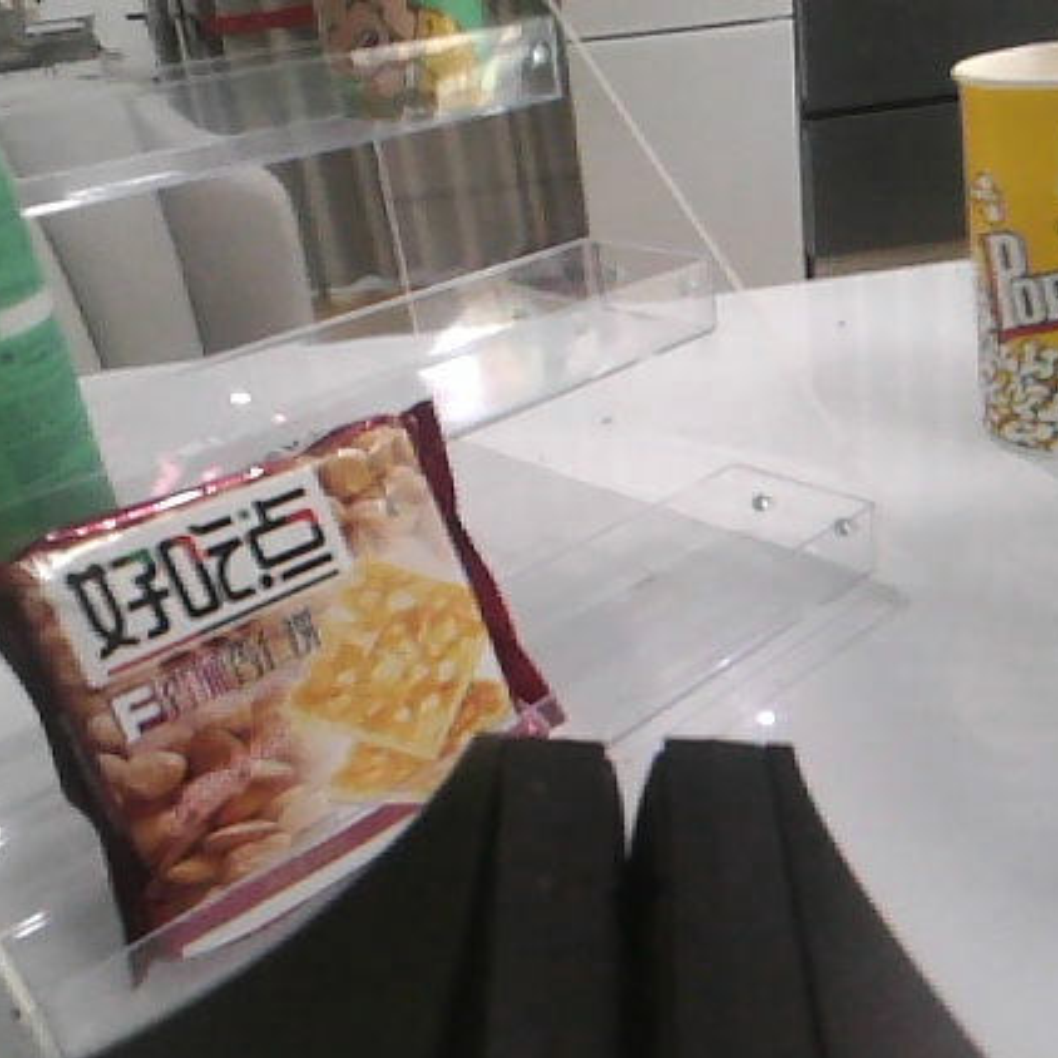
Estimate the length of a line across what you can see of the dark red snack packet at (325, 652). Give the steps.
Real span ≈ 13.7 cm
Opposite edges: (60, 777), (491, 574)
Span in the image = √((491 - 60)² + (777 - 574)²) = 476 px
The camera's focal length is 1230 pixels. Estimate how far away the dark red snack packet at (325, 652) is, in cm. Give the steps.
Distance from the camera = focal length × real span / span in the image = 1230 × 13.7 / 476 = 35.4 cm
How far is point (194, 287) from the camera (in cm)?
146.3
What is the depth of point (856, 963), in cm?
8.3
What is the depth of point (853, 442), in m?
0.65
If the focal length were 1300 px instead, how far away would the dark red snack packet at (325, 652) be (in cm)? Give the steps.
Distance from the camera = focal length × real span / span in the image = 1300 × 13.7 / 476 = 37.4 cm
